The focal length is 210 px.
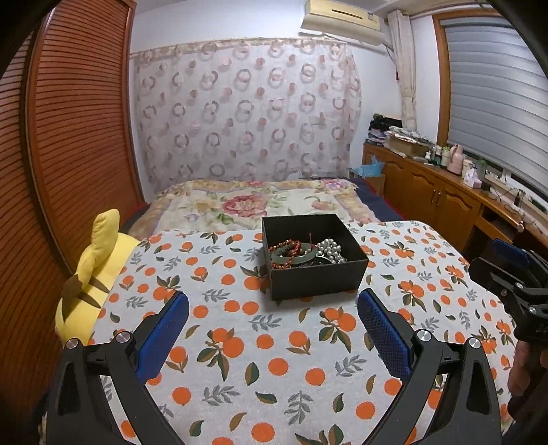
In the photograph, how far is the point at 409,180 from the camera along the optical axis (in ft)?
4.81

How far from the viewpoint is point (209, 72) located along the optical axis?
1.49 metres

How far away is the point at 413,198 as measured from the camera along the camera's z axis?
1.45 meters

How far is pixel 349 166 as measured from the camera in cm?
213.3

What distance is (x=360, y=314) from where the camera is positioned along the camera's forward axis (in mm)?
105

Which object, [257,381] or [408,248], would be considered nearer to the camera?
[257,381]

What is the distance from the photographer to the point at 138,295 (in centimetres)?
25.9

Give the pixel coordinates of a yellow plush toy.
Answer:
(92, 274)

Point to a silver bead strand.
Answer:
(330, 250)

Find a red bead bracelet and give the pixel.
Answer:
(286, 248)

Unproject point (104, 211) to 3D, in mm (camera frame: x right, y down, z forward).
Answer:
(-781, -103, 742)

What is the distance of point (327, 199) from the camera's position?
49.35 inches

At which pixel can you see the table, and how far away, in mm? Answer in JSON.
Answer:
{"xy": [240, 359], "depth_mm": 195}

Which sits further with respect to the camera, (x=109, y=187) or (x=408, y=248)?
(x=109, y=187)

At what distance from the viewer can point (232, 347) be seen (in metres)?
0.21

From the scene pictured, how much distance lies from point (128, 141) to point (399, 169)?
6.743 ft

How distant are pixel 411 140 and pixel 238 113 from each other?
1.58 metres

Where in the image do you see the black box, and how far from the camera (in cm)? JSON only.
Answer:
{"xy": [319, 276], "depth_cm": 25.0}

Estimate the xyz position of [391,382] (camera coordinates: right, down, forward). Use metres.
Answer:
(0.127, 0.161, 0.158)

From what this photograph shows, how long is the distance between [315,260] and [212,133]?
76.16 inches

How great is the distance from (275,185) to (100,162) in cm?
107.1
